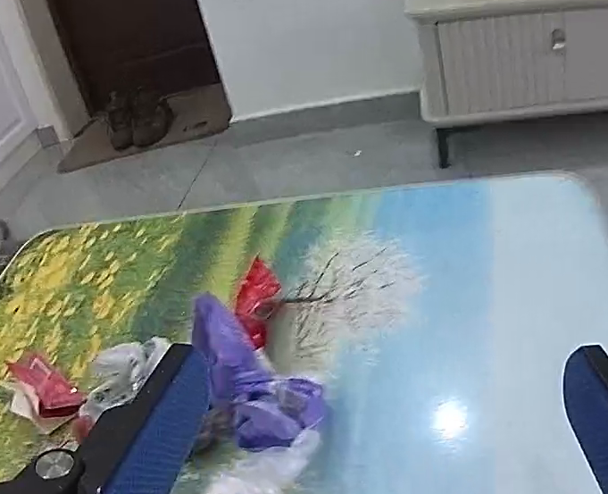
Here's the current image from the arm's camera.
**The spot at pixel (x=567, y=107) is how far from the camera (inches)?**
45.7 in

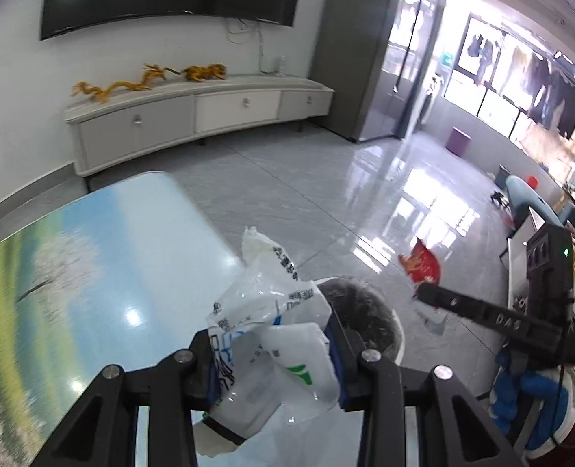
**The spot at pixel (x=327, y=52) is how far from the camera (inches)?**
64.6 in

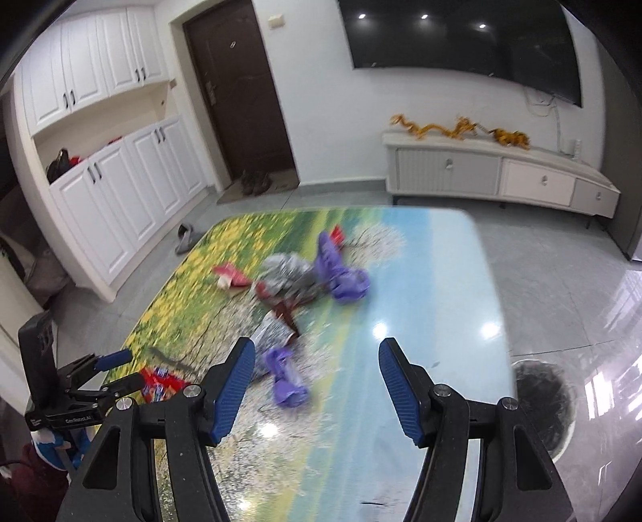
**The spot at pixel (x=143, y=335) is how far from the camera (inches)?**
13.7 in

